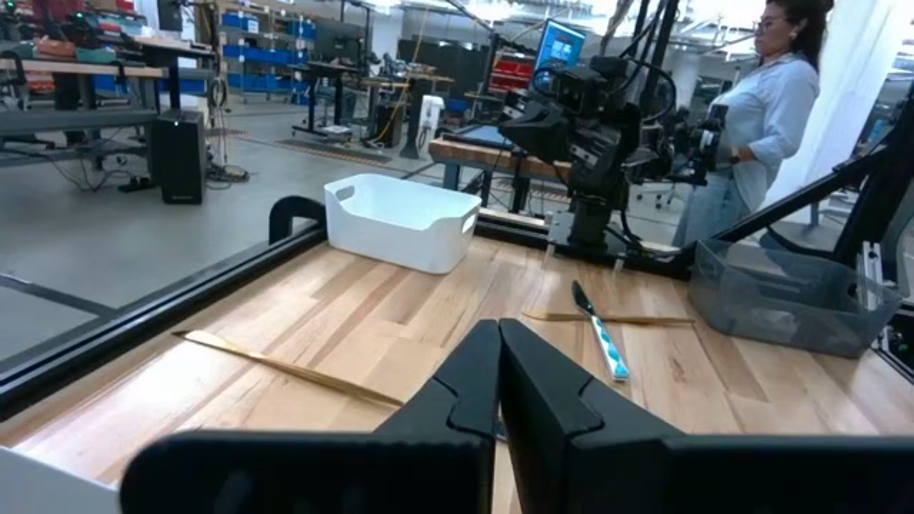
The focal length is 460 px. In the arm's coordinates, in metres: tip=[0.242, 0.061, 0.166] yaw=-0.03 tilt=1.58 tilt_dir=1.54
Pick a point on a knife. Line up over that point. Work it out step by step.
Knife: at (610, 351)
Where the gripper would land: below the image
Gap right in the image ≈ 0.165 m
Gap up in the image ≈ 0.322 m
Image right, in the arm's axes = (cos(yaw), sin(yaw)) = (cos(-0.03), sin(-0.03)) = (1.000, -0.030)
Image up, in the arm's axes = (-sin(yaw), cos(yaw)) = (0.030, 1.000)
Move = gap right × image right + gap up × image up = 0.165 × (1.000, -0.030) + 0.322 × (0.030, 1.000) = (0.175, 0.317) m
New position = tip + move = (0.242, 0.061) + (0.175, 0.317) = (0.417, 0.378) m
Length of the move = √(0.175² + 0.317²) = 0.362 m
Lined up to begin with (within 0.02 m)? 0.362 ≥ 0.02, so no
